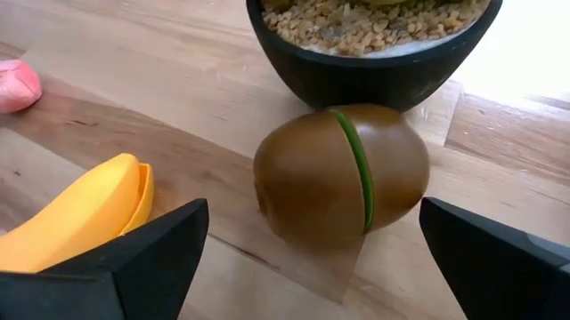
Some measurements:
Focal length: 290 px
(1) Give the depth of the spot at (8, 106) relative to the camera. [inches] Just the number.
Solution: 7
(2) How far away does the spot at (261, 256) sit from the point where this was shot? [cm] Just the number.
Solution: 13
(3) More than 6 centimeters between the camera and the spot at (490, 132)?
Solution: Yep.
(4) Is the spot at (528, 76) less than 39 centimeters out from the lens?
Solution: Yep.
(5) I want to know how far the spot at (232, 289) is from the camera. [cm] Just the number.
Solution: 12
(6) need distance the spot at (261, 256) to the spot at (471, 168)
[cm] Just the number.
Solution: 11
